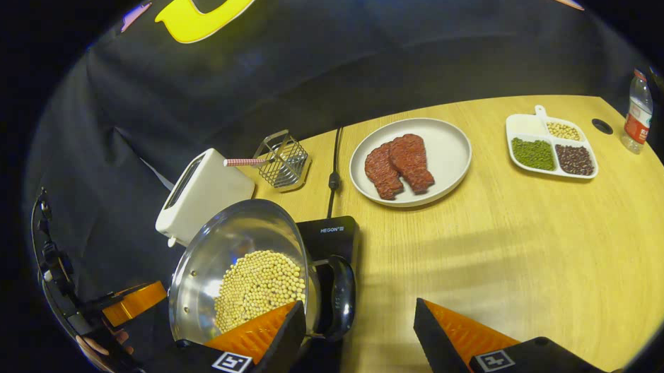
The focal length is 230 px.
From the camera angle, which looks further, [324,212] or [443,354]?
[324,212]

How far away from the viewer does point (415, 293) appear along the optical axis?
23.2 cm

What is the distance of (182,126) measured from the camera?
22.79 inches

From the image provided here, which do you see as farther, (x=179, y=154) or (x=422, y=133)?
(x=179, y=154)

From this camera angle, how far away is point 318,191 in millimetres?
444

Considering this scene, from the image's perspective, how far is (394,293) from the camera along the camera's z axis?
24.5 cm

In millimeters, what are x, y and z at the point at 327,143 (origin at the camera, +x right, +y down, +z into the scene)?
(-12, -121, 554)

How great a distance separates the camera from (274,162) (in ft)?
1.38

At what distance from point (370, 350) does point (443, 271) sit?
0.476 ft

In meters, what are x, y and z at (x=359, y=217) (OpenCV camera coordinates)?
(0.044, 0.056, 0.357)

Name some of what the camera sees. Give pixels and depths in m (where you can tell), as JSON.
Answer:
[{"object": "pot", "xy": [223, 249], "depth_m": 0.291}, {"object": "wooden table", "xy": [542, 256], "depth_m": 0.169}, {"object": "cable", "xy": [334, 181]}, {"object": "bottle", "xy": [637, 113]}]

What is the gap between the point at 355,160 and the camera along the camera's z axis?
0.41 m

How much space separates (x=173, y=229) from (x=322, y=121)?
445mm

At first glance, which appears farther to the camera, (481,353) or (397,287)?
(397,287)

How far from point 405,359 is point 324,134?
57.6 centimetres

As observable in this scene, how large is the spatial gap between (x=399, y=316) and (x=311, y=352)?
0.12m

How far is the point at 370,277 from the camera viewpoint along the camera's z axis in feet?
0.91

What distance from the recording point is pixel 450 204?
290 mm
